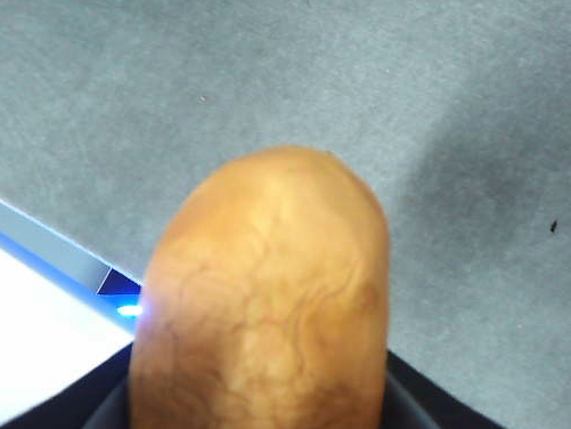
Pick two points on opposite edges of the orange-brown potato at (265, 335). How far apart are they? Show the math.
Real size: about 4.7 cm
Opposite edges: (136, 335), (385, 335)
Apparent size = 385 - 136 = 249 px
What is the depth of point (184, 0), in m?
0.284
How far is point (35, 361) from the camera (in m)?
0.314
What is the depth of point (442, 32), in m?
0.259
